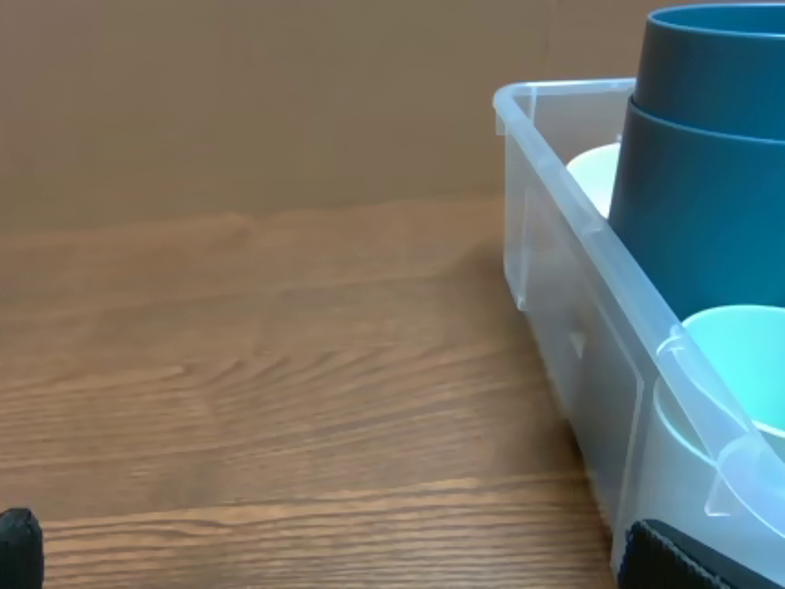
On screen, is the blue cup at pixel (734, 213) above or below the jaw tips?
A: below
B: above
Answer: B
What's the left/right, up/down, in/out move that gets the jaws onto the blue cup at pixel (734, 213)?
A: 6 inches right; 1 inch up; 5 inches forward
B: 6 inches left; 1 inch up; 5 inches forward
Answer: A
